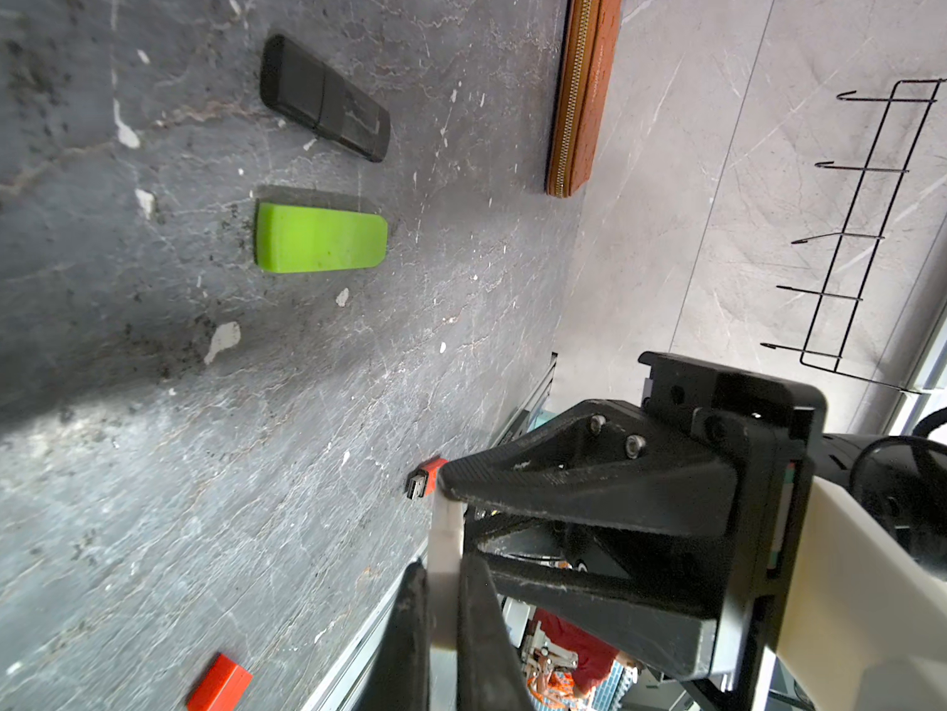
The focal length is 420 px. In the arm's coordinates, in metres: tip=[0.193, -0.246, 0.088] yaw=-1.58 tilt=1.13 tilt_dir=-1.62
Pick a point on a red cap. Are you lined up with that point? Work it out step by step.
Red cap: at (215, 698)
Where the gripper would land if lowered straight down: (207, 477)
Gap right in the image ≈ -0.022 m
Gap up in the image ≈ -0.071 m
Image right, in the arm's axes = (cos(yaw), sin(yaw)) = (cos(-1.58), sin(-1.58)) = (-0.009, -1.000)
Image up, in the arm's axes = (-sin(yaw), cos(yaw)) = (1.000, -0.009)
Move = gap right × image right + gap up × image up = -0.022 × (-0.009, -1.000) + (-0.071) × (1.000, -0.009) = (-0.071, 0.023) m
Goal = tip + move = (0.193, -0.246) + (-0.071, 0.023) = (0.122, -0.223) m
Distance to move = √((-0.071)² + 0.023²) = 0.075 m
Lined up (within 0.02 m)? 0.075 ≥ 0.02, so no
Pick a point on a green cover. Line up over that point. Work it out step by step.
Green cover: at (303, 238)
Where the gripper would land if lowered straight down: (207, 477)
Gap right in the image ≈ 0.040 m
Gap up in the image ≈ 0.058 m
Image right, in the arm's axes = (cos(yaw), sin(yaw)) = (cos(-1.58), sin(-1.58)) = (-0.009, -1.000)
Image up, in the arm's axes = (-sin(yaw), cos(yaw)) = (1.000, -0.009)
Move = gap right × image right + gap up × image up = 0.040 × (-0.009, -1.000) + 0.058 × (1.000, -0.009) = (0.058, -0.041) m
Goal = tip + move = (0.193, -0.246) + (0.058, -0.041) = (0.251, -0.287) m
Distance to move = √(0.058² + (-0.041)²) = 0.071 m
Lined up before moving (within 0.02 m)? 0.071 ≥ 0.02, so no
